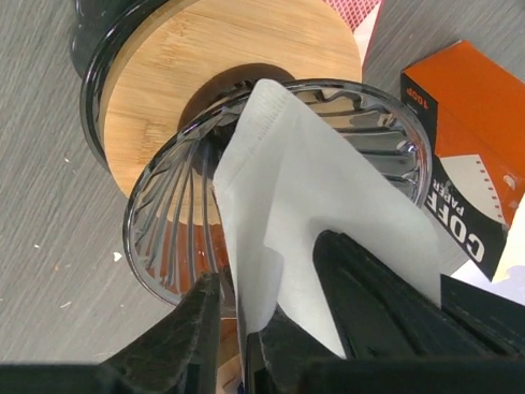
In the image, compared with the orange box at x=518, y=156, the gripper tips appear lower.
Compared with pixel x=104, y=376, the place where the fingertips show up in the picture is higher.
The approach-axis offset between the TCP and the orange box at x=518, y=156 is 0.127 meters.
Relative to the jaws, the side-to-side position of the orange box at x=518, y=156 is 0.173 meters right.
